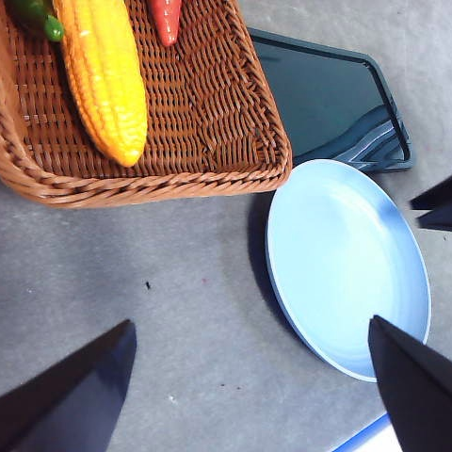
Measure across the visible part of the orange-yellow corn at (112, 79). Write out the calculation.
True size ≈ 4.3 cm
Edge pixels: (70, 87), (140, 74)
Size in pixels = √((140 - 70)² + (87 - 74)²) = 71 px
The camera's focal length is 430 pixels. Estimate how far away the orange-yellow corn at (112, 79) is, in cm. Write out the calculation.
Distance from the camera = focal length · true size / size in pixels = 430 · 4.3 / 71 = 26.0 cm
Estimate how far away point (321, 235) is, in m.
0.401
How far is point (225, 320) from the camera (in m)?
0.314
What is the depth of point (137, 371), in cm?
26.6
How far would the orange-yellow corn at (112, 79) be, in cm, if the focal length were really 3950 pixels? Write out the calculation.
Distance from the camera = focal length · true size / size in pixels = 3950 · 4.3 / 71 = 239.2 cm
